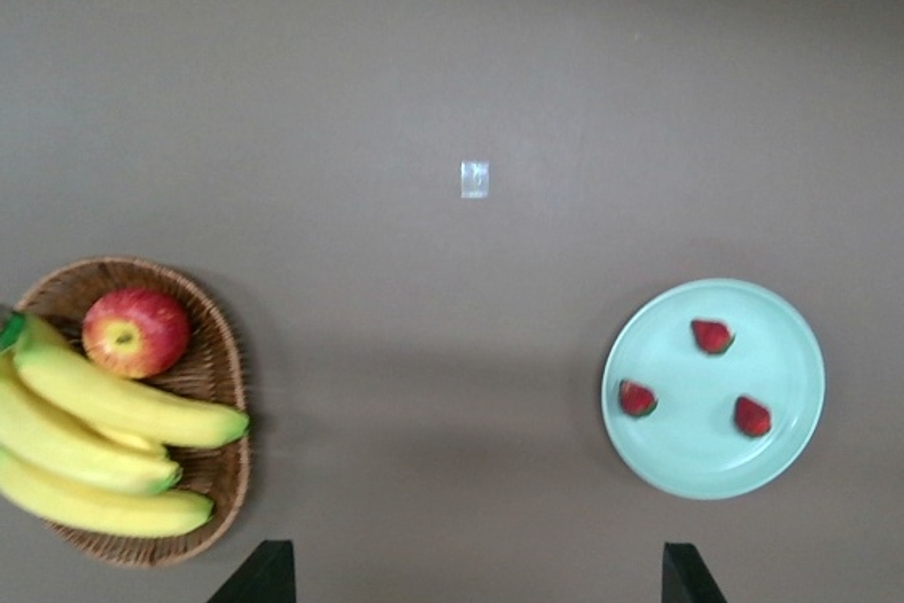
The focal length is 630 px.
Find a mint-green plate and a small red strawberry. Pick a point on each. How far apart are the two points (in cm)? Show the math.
Mint-green plate: at (687, 449), depth ≈ 56.9 cm
Small red strawberry: at (713, 336), depth ≈ 53.5 cm
Difference in the image plane ≈ 10.5 cm
Depth difference = 56.9 − 53.5 = 3.4 cm
Total distance = √(difference in the image plane² + depth difference²) = √(10.5² + 3.4²) = 11.0 cm
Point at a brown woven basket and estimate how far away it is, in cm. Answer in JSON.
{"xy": [209, 370], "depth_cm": 54.6}
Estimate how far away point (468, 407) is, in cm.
56.7
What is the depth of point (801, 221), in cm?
55.0
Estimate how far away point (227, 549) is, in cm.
58.1
